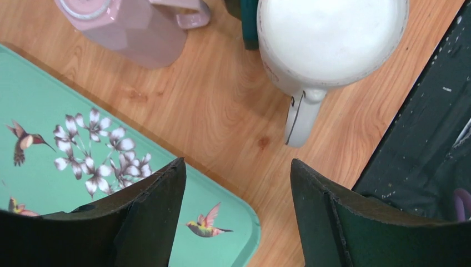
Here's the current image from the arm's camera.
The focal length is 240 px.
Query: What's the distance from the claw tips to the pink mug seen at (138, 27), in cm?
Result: Around 15.2 centimetres.
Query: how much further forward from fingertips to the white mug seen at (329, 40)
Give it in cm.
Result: Around 7.3 centimetres.
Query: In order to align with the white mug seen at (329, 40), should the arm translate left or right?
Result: Right.
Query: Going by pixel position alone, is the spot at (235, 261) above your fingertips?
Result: No.
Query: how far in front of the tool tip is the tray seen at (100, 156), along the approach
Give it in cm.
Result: Around 9.4 centimetres.
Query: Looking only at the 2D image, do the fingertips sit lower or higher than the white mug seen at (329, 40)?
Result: Lower.
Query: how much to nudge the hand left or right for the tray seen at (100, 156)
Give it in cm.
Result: Left by 18.0 centimetres.
